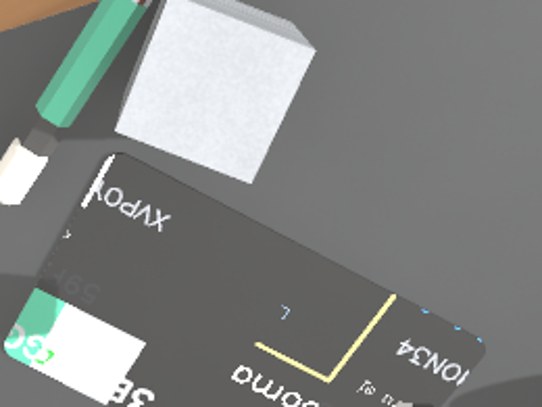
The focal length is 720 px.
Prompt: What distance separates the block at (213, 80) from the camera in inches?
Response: The camera is separated from the block at (213, 80) by 4.3 inches.

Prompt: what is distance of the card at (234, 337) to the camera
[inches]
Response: The photo places the card at (234, 337) at a depth of 6.2 inches.

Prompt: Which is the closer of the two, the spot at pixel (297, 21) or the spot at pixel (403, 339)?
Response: Checking the spot at pixel (297, 21) against the spot at pixel (403, 339), the one with less depth is the spot at pixel (297, 21).

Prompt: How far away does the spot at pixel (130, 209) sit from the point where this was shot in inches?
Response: The range from the camera to the spot at pixel (130, 209) is 5.6 inches.

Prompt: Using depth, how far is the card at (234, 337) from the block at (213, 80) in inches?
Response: The vector from the card at (234, 337) to the block at (213, 80) has a length of 2.6 inches.

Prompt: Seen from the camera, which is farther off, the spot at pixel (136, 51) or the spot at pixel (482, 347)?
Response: Checking the spot at pixel (136, 51) against the spot at pixel (482, 347), the farther from the camera turns out to be the spot at pixel (482, 347).

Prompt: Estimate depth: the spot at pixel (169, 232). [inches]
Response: The spot at pixel (169, 232) appears at a camera distance of 5.7 inches.

